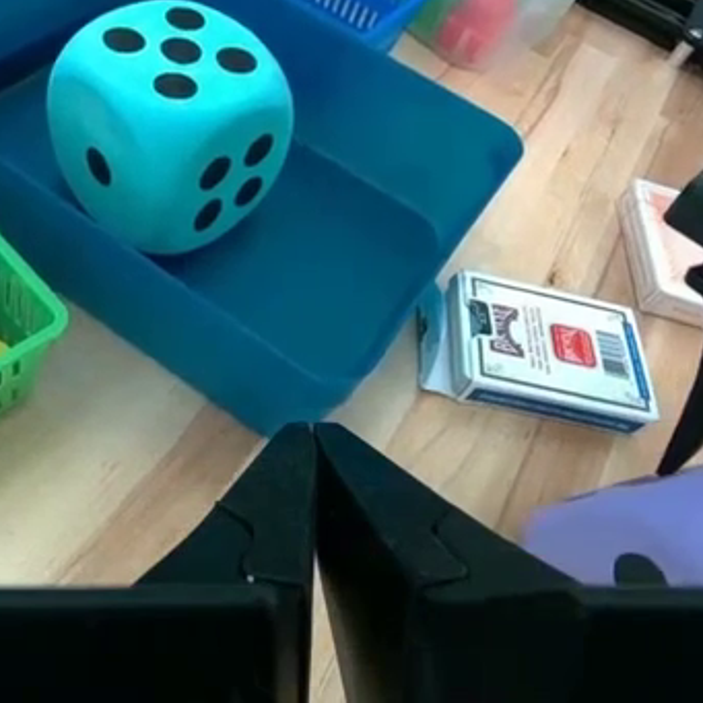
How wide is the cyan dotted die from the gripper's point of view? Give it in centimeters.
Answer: about 10 cm
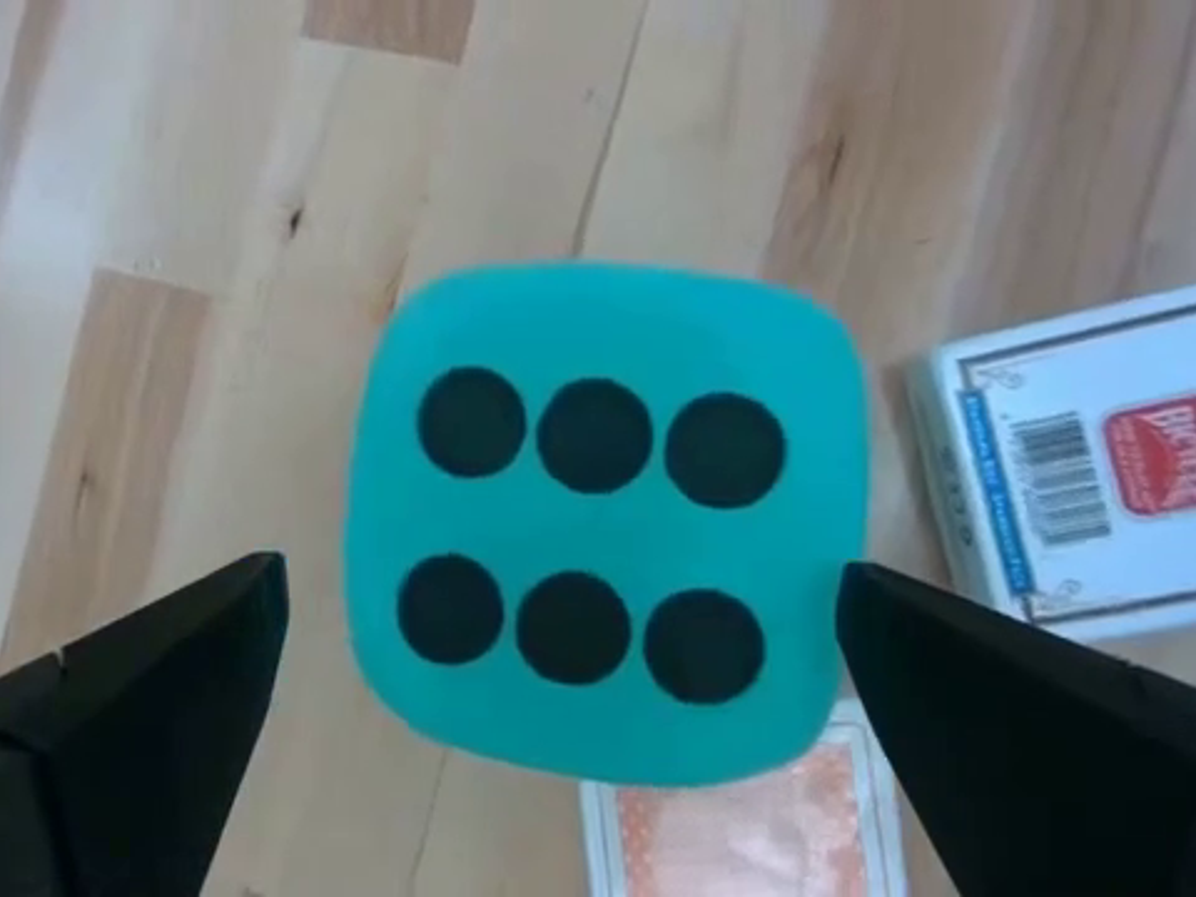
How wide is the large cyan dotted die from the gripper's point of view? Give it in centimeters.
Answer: about 7 cm
